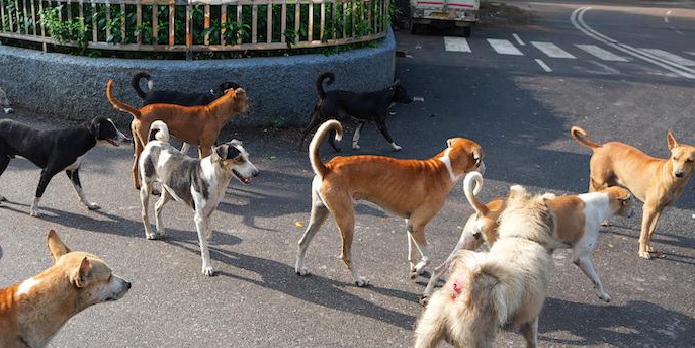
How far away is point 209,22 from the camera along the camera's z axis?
33.9 feet

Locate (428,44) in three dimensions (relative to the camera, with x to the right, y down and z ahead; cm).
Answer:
(235, -388, 2062)

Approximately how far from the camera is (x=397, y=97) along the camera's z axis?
1012 centimetres

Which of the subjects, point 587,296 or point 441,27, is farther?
point 441,27

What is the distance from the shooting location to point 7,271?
5457mm

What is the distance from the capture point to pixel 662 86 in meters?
15.1

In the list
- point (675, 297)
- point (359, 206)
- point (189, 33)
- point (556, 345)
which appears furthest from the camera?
point (189, 33)

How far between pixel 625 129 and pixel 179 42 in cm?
727

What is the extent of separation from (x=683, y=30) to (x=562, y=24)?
14.3 feet

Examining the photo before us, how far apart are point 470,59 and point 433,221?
11.3m

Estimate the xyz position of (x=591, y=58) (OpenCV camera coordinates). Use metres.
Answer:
(6.41, -3.09, 18.96)

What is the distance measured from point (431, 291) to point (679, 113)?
901cm

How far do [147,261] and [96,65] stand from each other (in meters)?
5.23

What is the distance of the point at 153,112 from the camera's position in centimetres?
792

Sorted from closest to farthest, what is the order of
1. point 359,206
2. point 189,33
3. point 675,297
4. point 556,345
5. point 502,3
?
point 556,345, point 675,297, point 359,206, point 189,33, point 502,3

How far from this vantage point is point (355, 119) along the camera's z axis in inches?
434

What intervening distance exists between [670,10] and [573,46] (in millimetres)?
21411

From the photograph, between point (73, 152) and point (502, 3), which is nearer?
point (73, 152)

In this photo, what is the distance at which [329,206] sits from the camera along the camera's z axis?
5659 millimetres

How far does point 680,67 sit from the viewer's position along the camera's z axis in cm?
1792

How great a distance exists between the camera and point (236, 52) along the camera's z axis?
1068 cm

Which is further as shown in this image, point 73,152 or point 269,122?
point 269,122

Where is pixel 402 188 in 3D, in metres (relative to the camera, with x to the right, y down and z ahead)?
(0.45, 0.13, 5.81)
